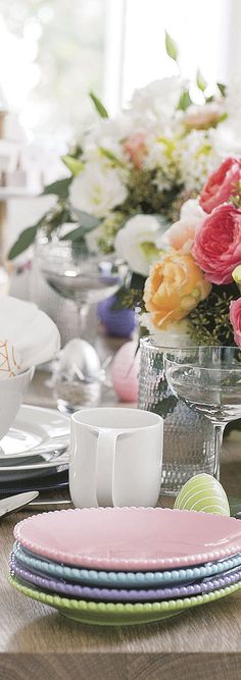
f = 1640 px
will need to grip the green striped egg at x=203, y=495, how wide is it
0.04 m.
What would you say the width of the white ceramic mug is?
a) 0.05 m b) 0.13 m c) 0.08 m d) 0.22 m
c
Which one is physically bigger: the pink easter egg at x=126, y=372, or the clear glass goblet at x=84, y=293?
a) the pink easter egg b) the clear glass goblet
b
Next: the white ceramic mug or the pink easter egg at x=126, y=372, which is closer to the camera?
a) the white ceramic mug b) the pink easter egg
a
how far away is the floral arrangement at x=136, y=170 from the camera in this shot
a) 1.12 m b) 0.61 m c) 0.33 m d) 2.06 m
d
